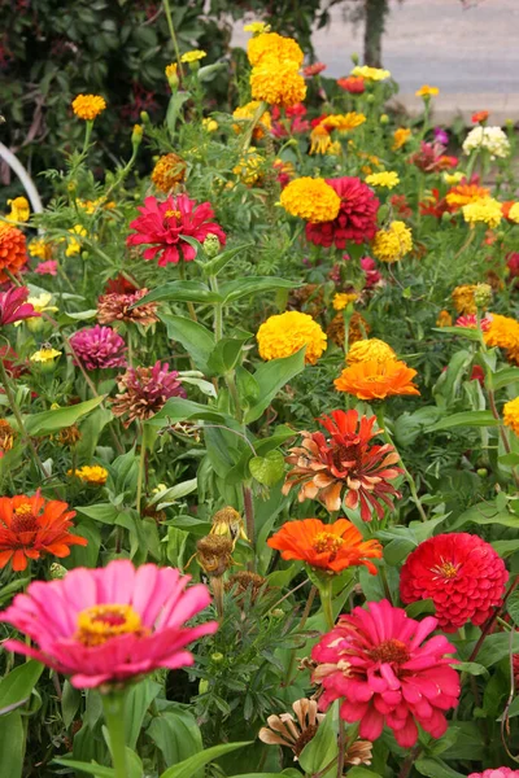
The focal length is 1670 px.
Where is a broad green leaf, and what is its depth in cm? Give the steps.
Location: (59, 418)
Edges: (26, 429), (103, 400)
Size in pixels = √((103 - 26)² + (429 - 400)²) = 82 px
Actual size ≈ 5.7 cm
Depth = focal length · actual size / size in pixels = 1670 · 5.7 / 82 = 116.1 cm
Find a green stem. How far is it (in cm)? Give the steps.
Location: (116, 730)
Edges: (112, 691), (121, 777)
Size in pixels = √((121 - 112)² + (777 - 691)²) = 86 px
Actual size ≈ 3.6 cm
Depth = focal length · actual size / size in pixels = 1670 · 3.6 / 86 = 69.9 cm
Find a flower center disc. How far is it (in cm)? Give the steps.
Location: (108, 624)
Edges: (78, 628), (140, 620)
Size in pixels = √((140 - 78)² + (628 - 620)²) = 63 px
Actual size ≈ 2.5 cm
Depth = focal length · actual size / size in pixels = 1670 · 2.5 / 63 = 66.3 cm
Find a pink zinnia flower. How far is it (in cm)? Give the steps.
Location: (387, 673)
Edges: (328, 633), (446, 725)
Size in pixels = √((446 - 328)² + (725 - 633)²) = 150 px
Actual size ≈ 7.6 cm
Depth = focal length · actual size / size in pixels = 1670 · 7.6 / 150 = 84.6 cm
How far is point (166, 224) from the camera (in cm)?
125.5
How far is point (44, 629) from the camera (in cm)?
66.8
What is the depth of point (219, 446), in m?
1.12
